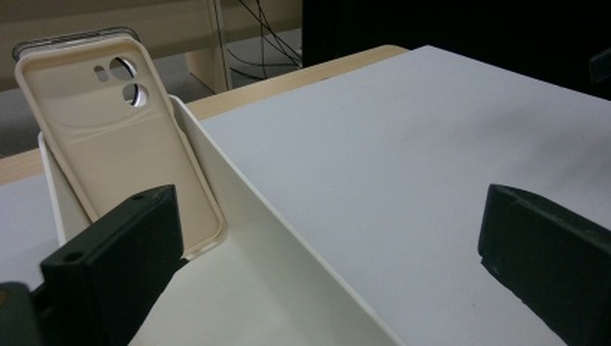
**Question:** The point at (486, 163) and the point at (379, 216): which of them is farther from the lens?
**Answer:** It's the point at (486, 163).

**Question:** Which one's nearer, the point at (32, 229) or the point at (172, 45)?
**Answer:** The point at (32, 229).

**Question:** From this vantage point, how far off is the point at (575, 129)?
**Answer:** Approximately 40.7 cm.

